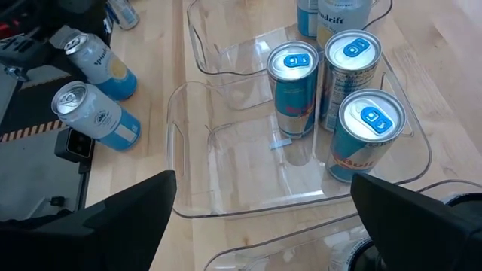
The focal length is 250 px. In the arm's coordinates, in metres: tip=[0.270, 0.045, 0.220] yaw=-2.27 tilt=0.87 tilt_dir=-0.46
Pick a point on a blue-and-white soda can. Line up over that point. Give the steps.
Blue-and-white soda can: pixel (306, 26)
Where the gripper would land: (302, 231)
Offset right in the picture ≈ 0.043 m
Offset up in the picture ≈ 0.309 m
Picture right, in the arm's axes = (cos(yaw), sin(yaw)) = (cos(-2.27), sin(-2.27)) = (-0.644, -0.765)
Picture up, in the arm's axes = (-sin(yaw), cos(yaw)) = (0.765, -0.644)
Move = offset right × picture right + offset up × picture up = 0.043 × (-0.644, -0.765) + 0.309 × (0.765, -0.644) = (0.209, -0.232) m
Goal = tip + move = (0.270, 0.045) + (0.209, -0.232) = (0.479, -0.187) m
Distance to move = √(0.209² + (-0.232)²) = 0.312 m
Already lined up (within 0.02 m)? 0.312 ≥ 0.02, so no
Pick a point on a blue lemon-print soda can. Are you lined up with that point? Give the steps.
Blue lemon-print soda can: pixel (370, 123)
Where the gripper would land: (302, 231)
Offset right in the picture ≈ 0.072 m
Offset up in the picture ≈ 0.068 m
Picture right, in the arm's axes = (cos(yaw), sin(yaw)) = (cos(-2.27), sin(-2.27)) = (-0.644, -0.765)
Picture up, in the arm's axes = (-sin(yaw), cos(yaw)) = (0.765, -0.644)
Move = offset right × picture right + offset up × picture up = 0.072 × (-0.644, -0.765) + 0.068 × (0.765, -0.644) = (0.006, -0.099) m
Goal = tip + move = (0.270, 0.045) + (0.006, -0.099) = (0.276, -0.054) m
Distance to move = √(0.006² + (-0.099)²) = 0.099 m
Lined up (within 0.02 m)? 0.099 ≥ 0.02, so no
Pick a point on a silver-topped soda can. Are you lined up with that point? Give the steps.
Silver-topped soda can: pixel (91, 55)
Where the gripper would land: (302, 231)
Offset right in the picture ≈ -0.278 m
Offset up in the picture ≈ 0.243 m
Picture right, in the arm's axes = (cos(yaw), sin(yaw)) = (cos(-2.27), sin(-2.27)) = (-0.644, -0.765)
Picture up, in the arm's axes = (-sin(yaw), cos(yaw)) = (0.765, -0.644)
Move = offset right × picture right + offset up × picture up = -0.278 × (-0.644, -0.765) + 0.243 × (0.765, -0.644) = (0.365, 0.056) m
Goal = tip + move = (0.270, 0.045) + (0.365, 0.056) = (0.635, 0.101) m
Distance to move = √(0.365² + 0.056²) = 0.369 m
Lined up (within 0.02 m)? 0.369 ≥ 0.02, so no
